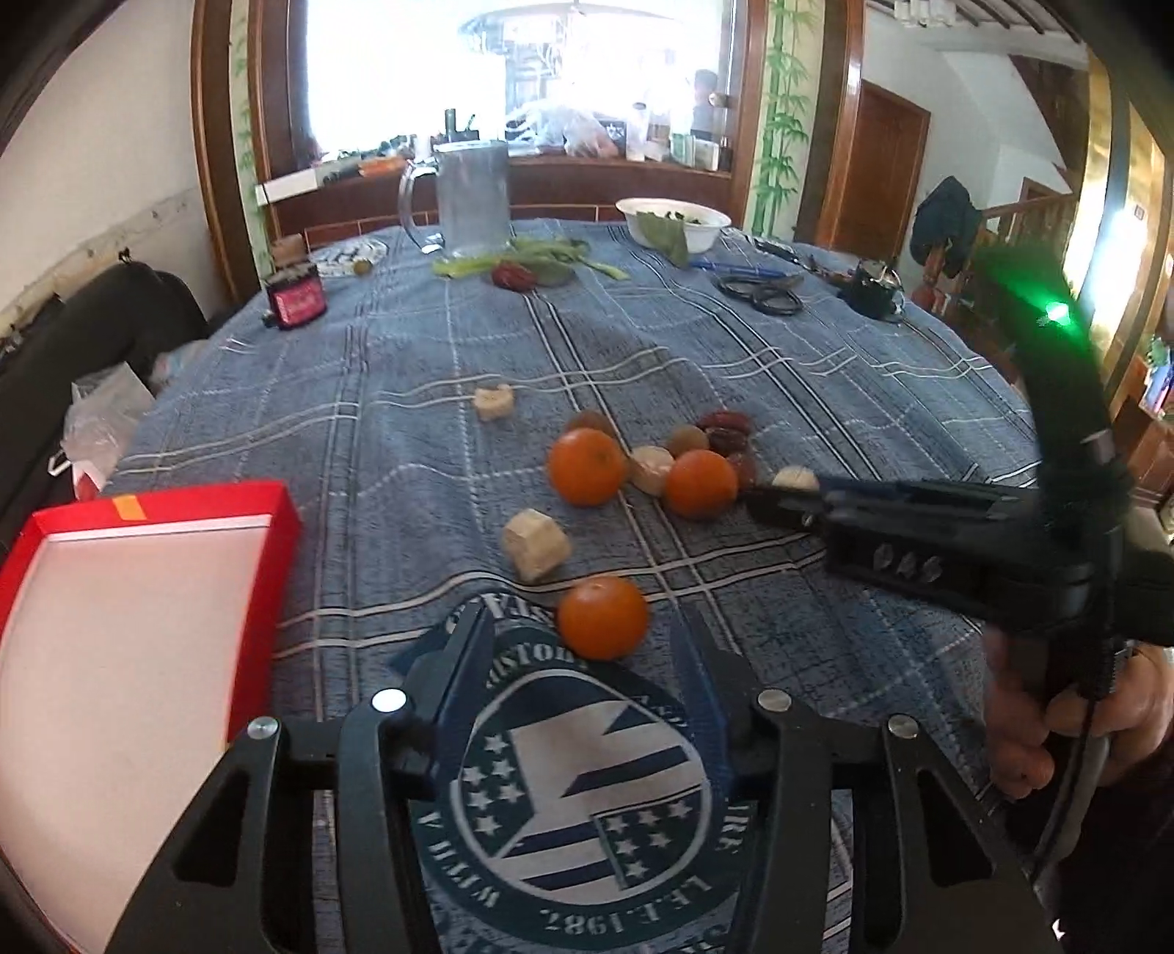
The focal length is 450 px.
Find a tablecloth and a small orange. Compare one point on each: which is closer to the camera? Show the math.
Tablecloth: at (734, 353), depth ≈ 31.8 cm
Small orange: at (604, 617), depth ≈ 14.6 cm
Comparison: 14.6 < 31.8
Answer: small orange
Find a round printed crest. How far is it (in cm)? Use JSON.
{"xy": [580, 800], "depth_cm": 12.1}
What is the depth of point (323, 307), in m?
0.368
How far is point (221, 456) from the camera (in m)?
0.226
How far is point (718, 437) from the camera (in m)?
0.232
